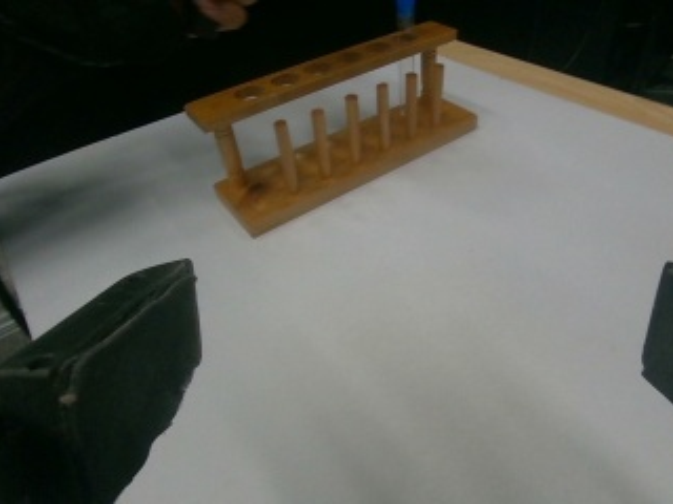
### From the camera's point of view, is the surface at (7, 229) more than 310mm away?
yes

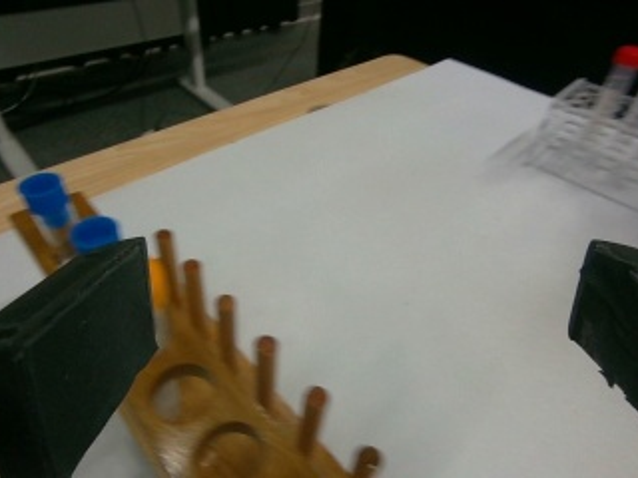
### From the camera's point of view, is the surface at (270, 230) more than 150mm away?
yes

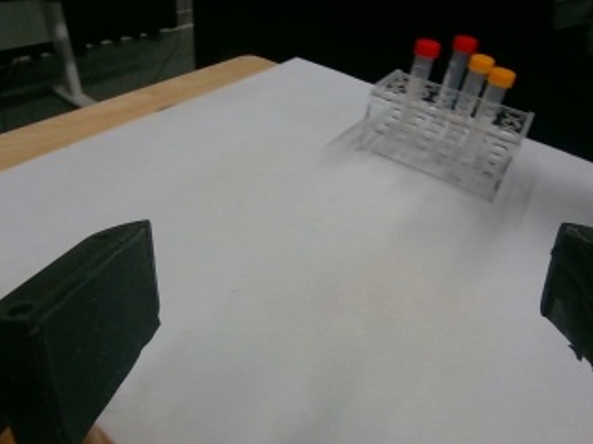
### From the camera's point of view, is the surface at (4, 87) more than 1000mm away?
yes

